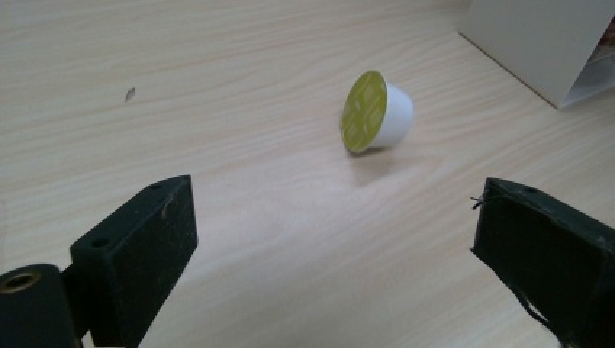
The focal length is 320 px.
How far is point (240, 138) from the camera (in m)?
0.22
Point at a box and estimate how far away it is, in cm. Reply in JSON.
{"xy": [538, 44], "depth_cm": 26.6}
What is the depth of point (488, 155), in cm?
23.1
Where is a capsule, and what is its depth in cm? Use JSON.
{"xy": [377, 110], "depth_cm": 19.6}
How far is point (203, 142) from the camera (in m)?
0.22
